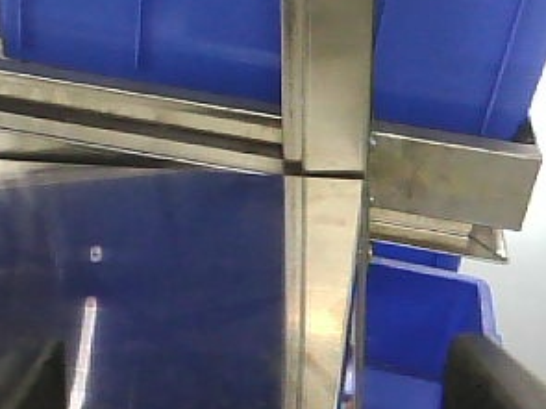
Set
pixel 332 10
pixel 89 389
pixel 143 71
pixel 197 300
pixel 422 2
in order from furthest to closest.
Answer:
pixel 143 71 > pixel 422 2 > pixel 332 10 > pixel 197 300 > pixel 89 389

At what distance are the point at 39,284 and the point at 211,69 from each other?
0.265m

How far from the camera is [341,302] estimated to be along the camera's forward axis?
549 millimetres

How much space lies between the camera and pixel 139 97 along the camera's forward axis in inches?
28.73

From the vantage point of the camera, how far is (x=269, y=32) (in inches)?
28.82

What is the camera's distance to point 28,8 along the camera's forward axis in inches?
29.72

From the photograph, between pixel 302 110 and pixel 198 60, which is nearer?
pixel 302 110

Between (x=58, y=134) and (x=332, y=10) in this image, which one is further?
(x=58, y=134)

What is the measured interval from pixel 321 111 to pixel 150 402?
268 mm

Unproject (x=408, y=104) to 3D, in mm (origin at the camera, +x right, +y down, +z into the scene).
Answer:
(111, -82, 754)

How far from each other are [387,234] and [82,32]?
0.305 meters

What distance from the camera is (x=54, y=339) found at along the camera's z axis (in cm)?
52.3

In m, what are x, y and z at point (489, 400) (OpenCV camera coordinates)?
(0.024, 0.021, 0.102)

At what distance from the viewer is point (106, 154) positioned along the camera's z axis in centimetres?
71.5

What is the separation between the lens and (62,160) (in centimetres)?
71.6

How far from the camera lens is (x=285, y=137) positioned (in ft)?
2.231

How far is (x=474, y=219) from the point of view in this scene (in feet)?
2.439

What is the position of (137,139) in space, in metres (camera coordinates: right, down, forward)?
(-0.107, -0.052, 0.725)

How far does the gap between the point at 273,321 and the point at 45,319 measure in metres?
0.134

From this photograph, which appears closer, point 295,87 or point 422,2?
point 295,87

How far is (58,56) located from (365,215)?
307mm

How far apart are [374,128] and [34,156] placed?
268 millimetres

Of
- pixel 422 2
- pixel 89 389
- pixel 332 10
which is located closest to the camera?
pixel 89 389
